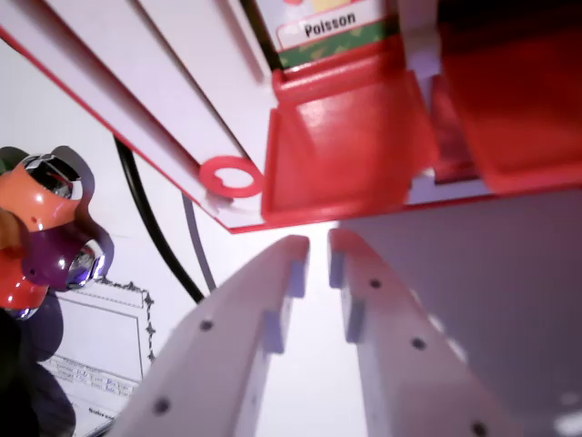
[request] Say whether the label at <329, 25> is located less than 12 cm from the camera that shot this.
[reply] Yes.
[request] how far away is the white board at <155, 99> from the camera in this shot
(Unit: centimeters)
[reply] Maybe 6.9 cm.
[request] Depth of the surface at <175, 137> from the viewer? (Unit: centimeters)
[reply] Roughly 7.9 cm.
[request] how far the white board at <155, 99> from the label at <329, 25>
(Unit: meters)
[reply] ~0.040 m
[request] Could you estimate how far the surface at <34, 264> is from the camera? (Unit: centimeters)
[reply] Looks like 13.8 cm.
